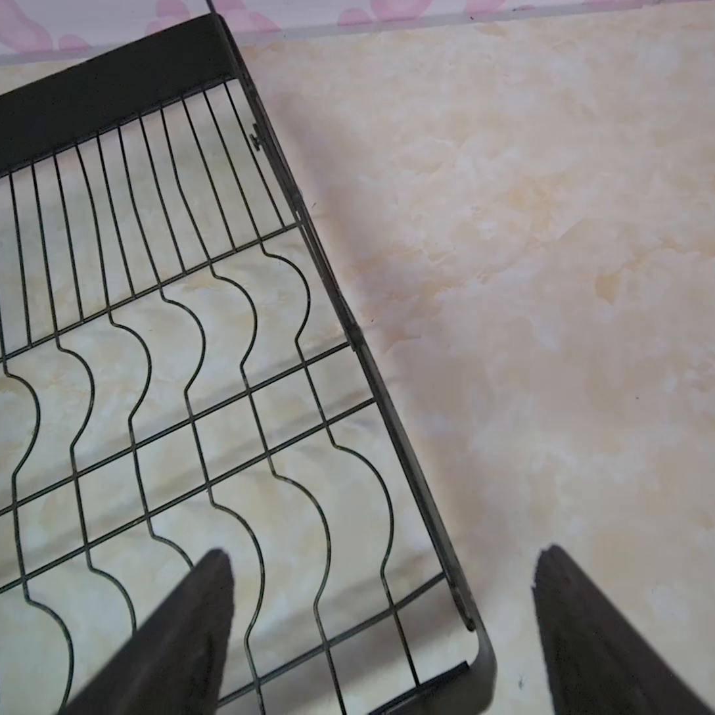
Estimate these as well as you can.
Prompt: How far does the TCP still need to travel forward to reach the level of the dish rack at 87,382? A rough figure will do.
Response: approximately 7 inches

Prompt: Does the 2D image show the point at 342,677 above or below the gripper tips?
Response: below

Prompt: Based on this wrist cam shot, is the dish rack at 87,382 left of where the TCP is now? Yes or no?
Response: yes

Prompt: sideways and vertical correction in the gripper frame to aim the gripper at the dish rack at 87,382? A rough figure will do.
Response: left by 7 inches; down by 3 inches

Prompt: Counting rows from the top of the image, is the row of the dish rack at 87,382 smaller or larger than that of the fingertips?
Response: smaller

